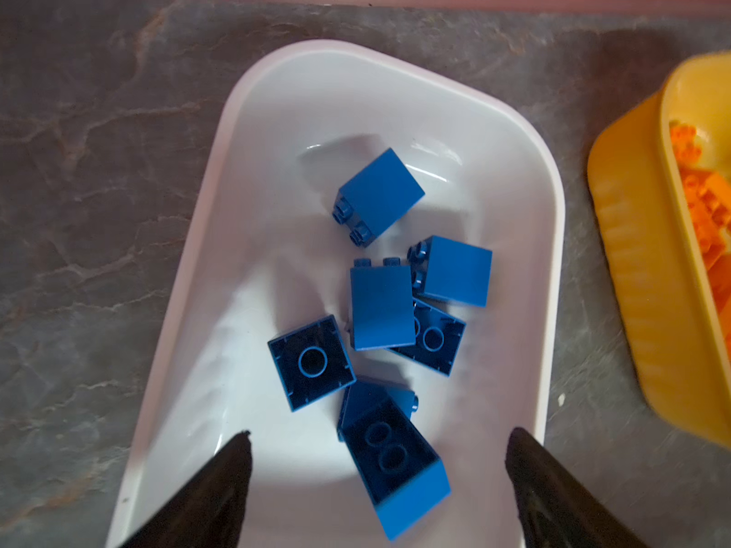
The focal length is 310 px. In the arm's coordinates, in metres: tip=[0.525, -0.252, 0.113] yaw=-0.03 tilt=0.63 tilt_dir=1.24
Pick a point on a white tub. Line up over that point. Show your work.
White tub: pixel (326, 103)
Spot straight below the gripper: (345, 391)
Offset right in the image ~ -0.014 m
Offset up in the image ~ 0.140 m
Image right, in the arm's axes = (cos(yaw), sin(yaw)) = (cos(-0.03), sin(-0.03)) = (1.000, -0.030)
Image up, in the arm's axes = (-sin(yaw), cos(yaw)) = (0.030, 1.000)
Move = offset right * image right + offset up * image up = -0.014 * (1.000, -0.030) + 0.140 * (0.030, 1.000) = (-0.010, 0.140) m
New position = tip + move = (0.525, -0.252) + (-0.010, 0.140) = (0.515, -0.112) m
Distance to move = sqrt((-0.010)**2 + 0.140**2) = 0.140 m
Lined up to begin with (within 0.02 m)? 0.140 >= 0.02, so no
